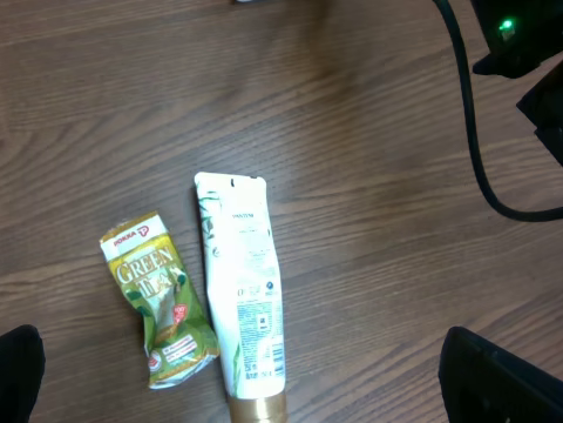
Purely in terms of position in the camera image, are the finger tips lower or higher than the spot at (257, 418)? The finger tips are higher in the camera image.
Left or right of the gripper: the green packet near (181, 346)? I'm going with left.
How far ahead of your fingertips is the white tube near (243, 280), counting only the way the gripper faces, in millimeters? It's 190 mm.
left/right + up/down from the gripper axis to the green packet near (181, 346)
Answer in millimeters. Go 40 mm to the left and 139 mm down.
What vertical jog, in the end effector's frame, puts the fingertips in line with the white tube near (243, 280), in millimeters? The up/down offset of the white tube near (243, 280) from the tool axis, in the end effector's frame, is 118 mm down.
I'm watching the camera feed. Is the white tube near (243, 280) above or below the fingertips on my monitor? In the camera image, the white tube near (243, 280) is above the fingertips.
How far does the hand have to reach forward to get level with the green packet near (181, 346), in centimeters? 13.8 cm.
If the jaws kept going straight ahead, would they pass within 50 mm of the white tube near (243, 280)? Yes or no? No.
